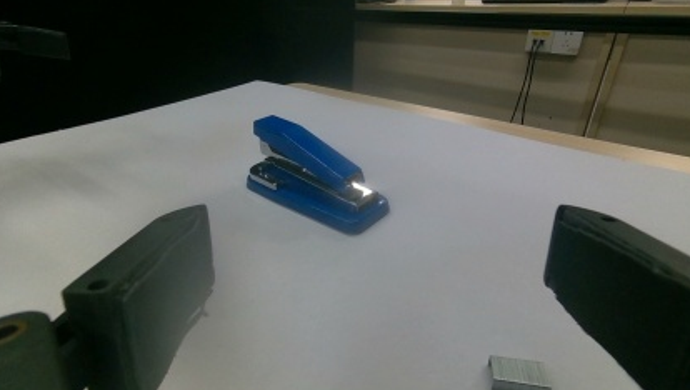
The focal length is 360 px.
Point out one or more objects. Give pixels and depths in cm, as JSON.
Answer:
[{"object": "staple block", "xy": [519, 372], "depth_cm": 16.7}, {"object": "stapler", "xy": [315, 172], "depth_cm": 28.5}]

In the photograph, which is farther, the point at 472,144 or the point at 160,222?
the point at 472,144

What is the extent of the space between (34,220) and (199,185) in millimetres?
131

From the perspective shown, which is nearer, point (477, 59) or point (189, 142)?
point (189, 142)

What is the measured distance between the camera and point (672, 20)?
1051 mm

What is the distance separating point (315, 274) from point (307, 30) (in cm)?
109.0

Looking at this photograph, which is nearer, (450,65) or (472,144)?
(472,144)

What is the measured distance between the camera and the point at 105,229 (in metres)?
0.285

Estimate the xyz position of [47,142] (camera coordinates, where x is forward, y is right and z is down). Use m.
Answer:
(0.449, -0.372, -0.066)

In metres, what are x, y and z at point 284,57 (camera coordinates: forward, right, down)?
(1.109, -0.187, -0.422)

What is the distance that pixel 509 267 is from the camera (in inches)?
9.13

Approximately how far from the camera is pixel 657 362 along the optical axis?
62 millimetres

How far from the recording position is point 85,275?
61mm

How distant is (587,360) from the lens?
173 mm

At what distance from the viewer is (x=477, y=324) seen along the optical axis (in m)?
0.195

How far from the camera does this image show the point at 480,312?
20.1cm

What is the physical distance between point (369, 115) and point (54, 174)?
0.368m

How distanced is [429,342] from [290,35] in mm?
1097
